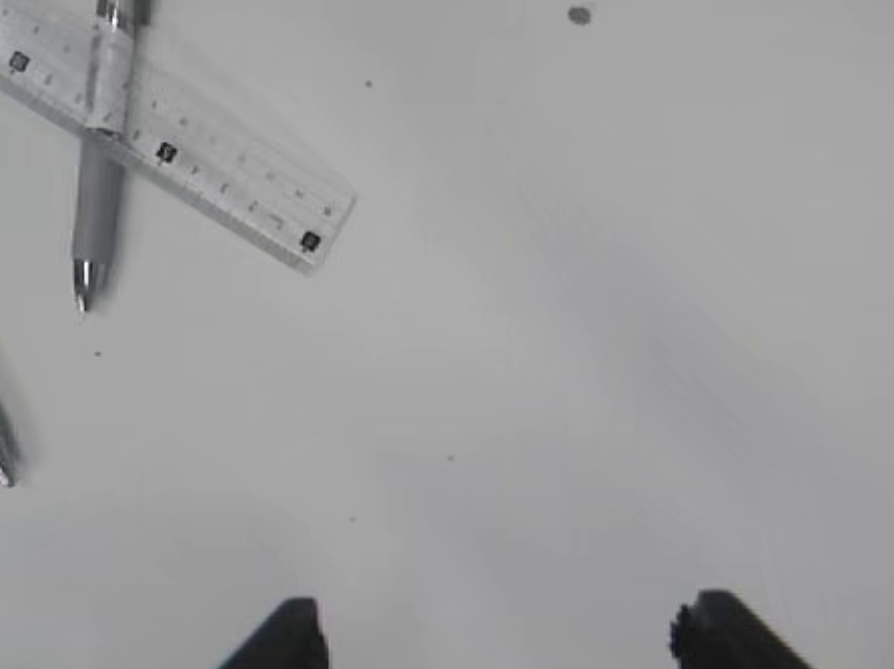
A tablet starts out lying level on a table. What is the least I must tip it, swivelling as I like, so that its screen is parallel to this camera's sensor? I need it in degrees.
10°
